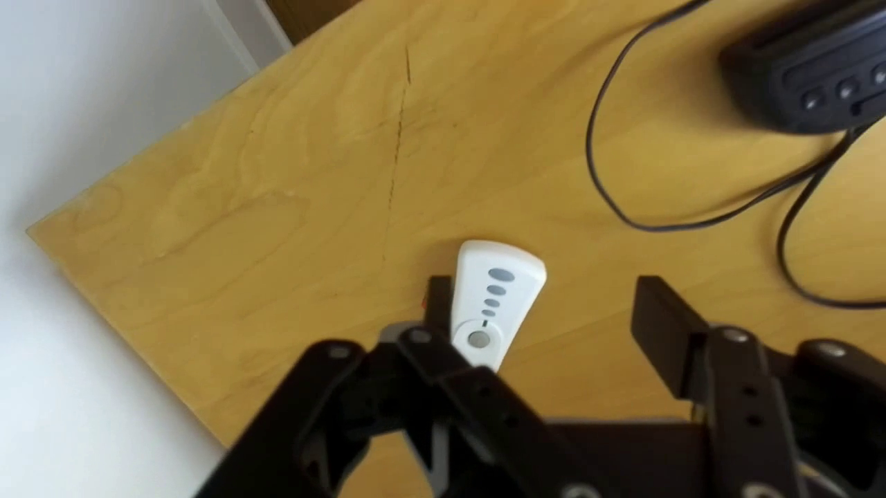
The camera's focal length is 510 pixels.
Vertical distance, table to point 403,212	0.000 m
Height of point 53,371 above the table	0.029 m
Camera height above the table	0.325 m
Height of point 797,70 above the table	0.043 m
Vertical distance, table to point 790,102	0.043 m
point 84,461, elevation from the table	0.058 m
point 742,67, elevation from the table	0.027 m
